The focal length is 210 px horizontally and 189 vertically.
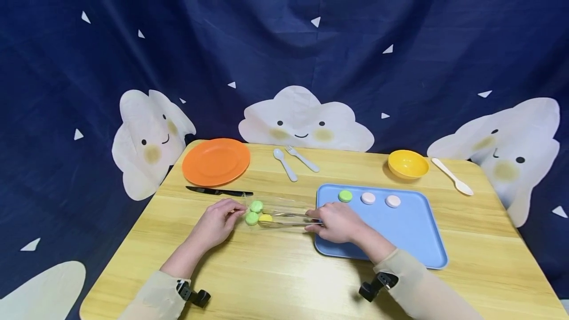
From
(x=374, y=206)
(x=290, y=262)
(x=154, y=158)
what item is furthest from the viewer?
(x=154, y=158)

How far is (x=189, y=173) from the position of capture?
2.173 ft

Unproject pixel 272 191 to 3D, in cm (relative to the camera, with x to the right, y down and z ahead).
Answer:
(-4.3, 10.6, 62.5)

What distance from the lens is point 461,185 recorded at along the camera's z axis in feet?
1.991

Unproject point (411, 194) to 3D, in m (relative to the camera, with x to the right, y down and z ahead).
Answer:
(0.353, 0.109, 0.592)

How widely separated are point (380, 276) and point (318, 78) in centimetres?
49.5

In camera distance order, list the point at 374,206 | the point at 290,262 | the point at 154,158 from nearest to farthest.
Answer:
the point at 290,262 → the point at 374,206 → the point at 154,158

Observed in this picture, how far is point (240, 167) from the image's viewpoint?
67.5cm

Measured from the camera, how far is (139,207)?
58.0 centimetres

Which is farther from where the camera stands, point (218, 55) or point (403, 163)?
point (403, 163)

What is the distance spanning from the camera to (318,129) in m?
0.669

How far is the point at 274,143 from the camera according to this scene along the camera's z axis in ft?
2.466

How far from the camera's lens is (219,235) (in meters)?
0.460

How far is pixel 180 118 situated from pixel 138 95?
0.228 meters

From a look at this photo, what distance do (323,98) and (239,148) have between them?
0.337 metres

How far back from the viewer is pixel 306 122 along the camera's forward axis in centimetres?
65.9

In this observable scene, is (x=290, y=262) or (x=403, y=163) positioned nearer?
(x=290, y=262)

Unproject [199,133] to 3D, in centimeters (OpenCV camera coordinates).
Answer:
(-32.9, -11.0, 78.9)

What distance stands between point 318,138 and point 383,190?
10.40 inches

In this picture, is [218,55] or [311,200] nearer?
[218,55]

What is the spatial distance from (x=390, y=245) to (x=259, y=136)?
0.528m

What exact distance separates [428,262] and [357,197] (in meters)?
0.221

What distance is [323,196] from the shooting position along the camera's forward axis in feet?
1.970
